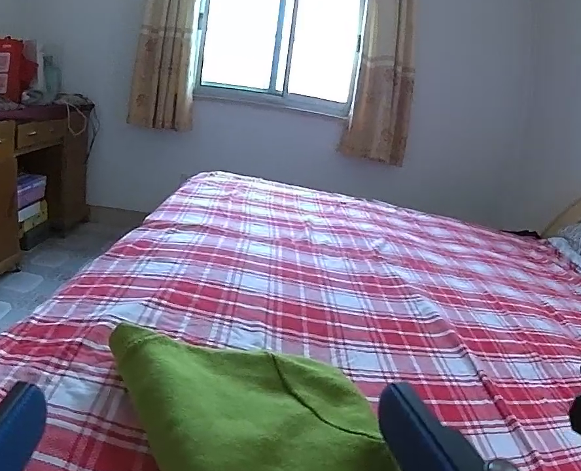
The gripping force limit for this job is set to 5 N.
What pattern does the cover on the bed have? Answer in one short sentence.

The bed cover has a red and white plaid pattern.

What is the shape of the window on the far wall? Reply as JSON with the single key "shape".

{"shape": "rectangular"}

How far away from the viewer does the red plaid bedspread near column 351, row 282 sit (cm)? Reply in plain English.

I'd estimate 76.8 cm.

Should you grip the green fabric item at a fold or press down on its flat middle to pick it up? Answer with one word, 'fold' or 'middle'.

Fold

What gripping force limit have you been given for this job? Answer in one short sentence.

The gripping force limit is 5 N.

